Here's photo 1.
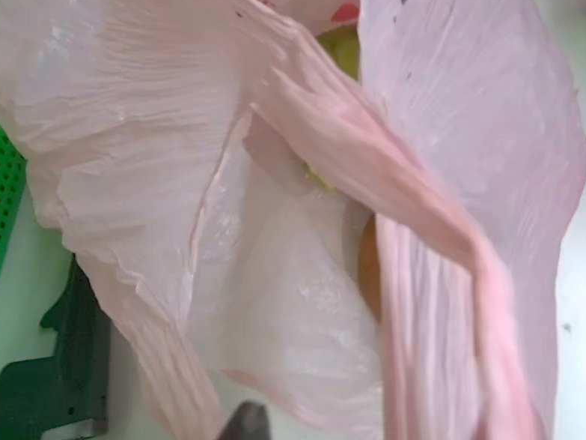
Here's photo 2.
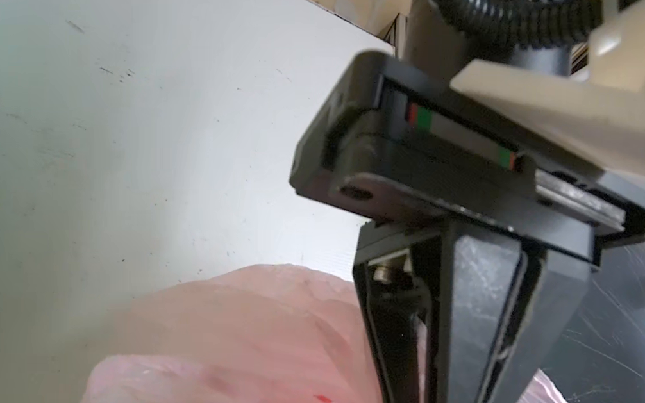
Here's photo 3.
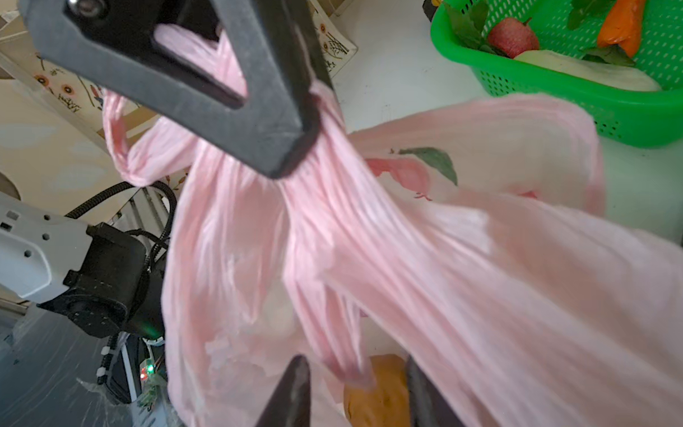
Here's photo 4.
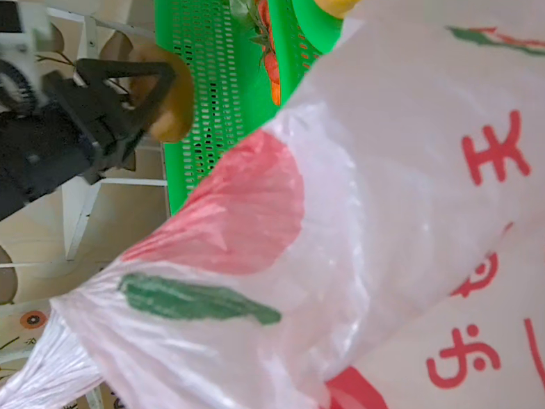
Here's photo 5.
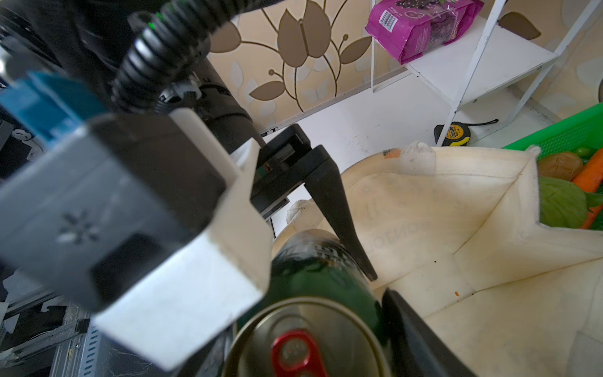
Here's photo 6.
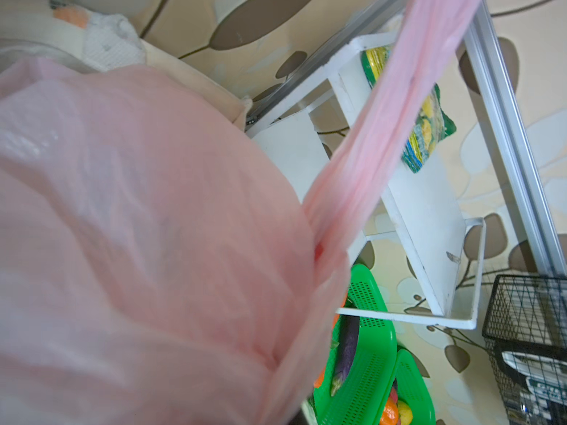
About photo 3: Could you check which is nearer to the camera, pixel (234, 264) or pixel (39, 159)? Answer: Pixel (234, 264)
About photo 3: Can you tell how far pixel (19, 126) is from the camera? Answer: ~576 mm
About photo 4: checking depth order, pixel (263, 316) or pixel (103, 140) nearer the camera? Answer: Pixel (263, 316)
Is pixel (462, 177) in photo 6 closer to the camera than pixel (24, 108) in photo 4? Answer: No
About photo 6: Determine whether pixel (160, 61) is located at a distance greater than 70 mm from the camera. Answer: Yes
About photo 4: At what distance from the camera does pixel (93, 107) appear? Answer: ~403 mm
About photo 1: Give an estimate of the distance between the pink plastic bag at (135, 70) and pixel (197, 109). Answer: ~29 mm
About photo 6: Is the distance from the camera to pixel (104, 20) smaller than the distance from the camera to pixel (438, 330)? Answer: Yes
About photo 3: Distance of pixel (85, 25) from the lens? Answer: ~89 mm
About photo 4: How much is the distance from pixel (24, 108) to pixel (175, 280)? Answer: ~350 mm
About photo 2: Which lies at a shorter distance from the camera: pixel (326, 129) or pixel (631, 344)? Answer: Pixel (326, 129)
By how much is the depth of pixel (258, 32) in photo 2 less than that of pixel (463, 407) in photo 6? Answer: 152 mm
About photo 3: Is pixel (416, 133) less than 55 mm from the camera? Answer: No
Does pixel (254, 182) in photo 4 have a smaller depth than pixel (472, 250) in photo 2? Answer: No
